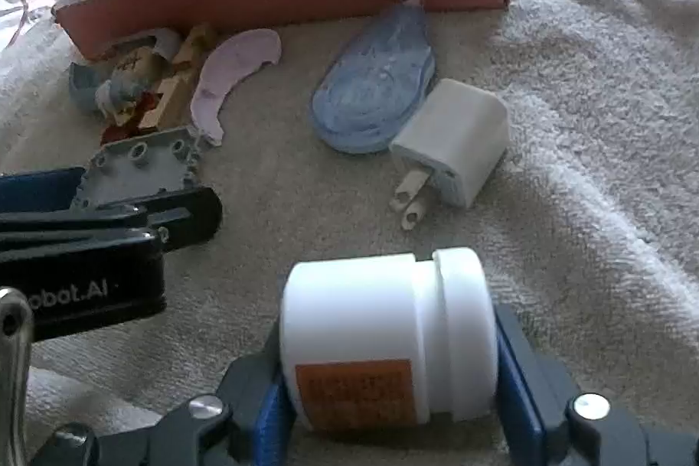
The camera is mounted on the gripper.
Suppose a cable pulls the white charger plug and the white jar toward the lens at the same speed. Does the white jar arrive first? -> yes
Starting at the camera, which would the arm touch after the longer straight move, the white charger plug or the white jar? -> the white charger plug
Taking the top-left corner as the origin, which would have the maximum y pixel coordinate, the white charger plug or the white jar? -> the white jar
